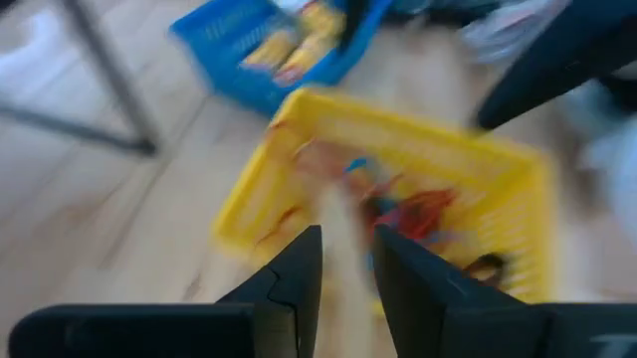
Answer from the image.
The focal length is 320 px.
Depth of point (621, 217) from the viewer?

The depth is 0.230 meters.

What distance separates point (508, 97) from the camera?

Point (508, 97) sits about 0.112 meters away.

delta depth point (596, 195) vs point (401, 301)?

The gap is 0.162 meters.

Depth reading at point (255, 292)?

Depth: 0.062 meters.

